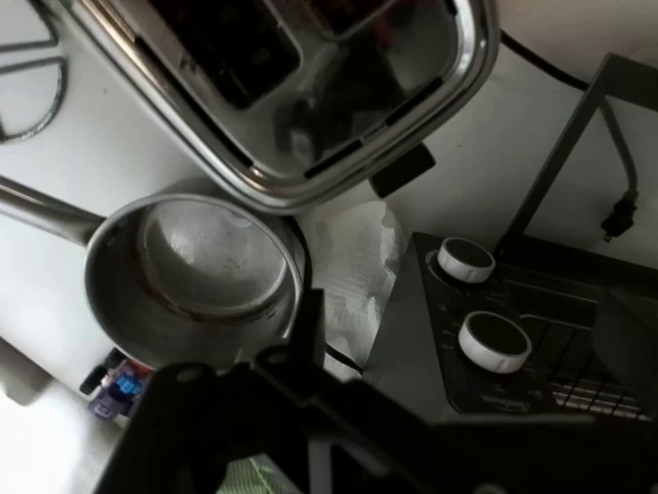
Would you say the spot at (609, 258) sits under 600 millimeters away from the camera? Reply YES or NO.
YES
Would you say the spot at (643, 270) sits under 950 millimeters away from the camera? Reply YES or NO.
YES
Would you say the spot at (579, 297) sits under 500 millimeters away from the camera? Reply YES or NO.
YES
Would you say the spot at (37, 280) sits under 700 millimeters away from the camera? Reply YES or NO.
YES
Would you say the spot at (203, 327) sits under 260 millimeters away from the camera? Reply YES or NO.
NO
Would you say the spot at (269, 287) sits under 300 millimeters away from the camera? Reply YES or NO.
NO
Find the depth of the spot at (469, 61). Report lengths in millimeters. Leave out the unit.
206
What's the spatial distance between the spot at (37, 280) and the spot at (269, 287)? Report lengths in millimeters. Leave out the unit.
202
